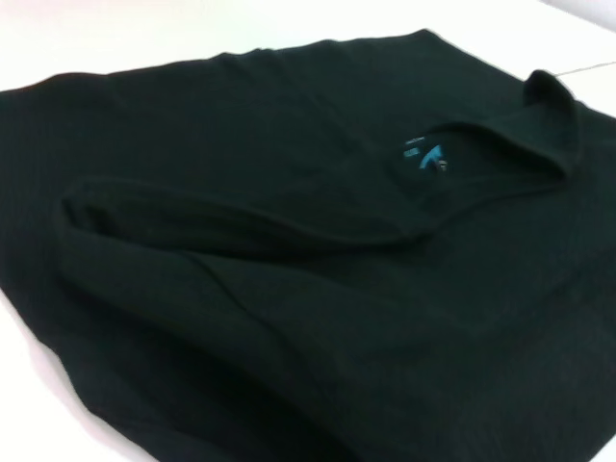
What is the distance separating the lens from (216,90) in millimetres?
466

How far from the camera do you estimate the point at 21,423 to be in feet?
0.71

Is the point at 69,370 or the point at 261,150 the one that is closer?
the point at 69,370

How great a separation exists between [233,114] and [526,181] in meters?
0.23

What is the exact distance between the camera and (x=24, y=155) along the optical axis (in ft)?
1.15

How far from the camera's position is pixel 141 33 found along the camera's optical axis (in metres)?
0.54

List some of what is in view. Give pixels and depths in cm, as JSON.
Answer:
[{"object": "label", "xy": [423, 154], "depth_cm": 44.4}]

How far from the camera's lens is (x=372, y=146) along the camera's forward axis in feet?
1.44

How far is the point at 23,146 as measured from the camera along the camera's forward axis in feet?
1.18

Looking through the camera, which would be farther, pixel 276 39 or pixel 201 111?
pixel 276 39

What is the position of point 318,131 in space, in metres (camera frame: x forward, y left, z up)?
(0.444, -0.013, 0.079)

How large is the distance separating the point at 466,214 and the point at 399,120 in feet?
0.41

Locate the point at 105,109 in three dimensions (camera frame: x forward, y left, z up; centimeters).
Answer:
(41.2, 13.7, 8.8)

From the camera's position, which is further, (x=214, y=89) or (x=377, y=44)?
(x=377, y=44)

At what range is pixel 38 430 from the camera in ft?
0.70

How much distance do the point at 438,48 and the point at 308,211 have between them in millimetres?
357

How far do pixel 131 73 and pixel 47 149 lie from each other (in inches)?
4.98

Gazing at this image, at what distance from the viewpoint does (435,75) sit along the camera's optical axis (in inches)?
22.52
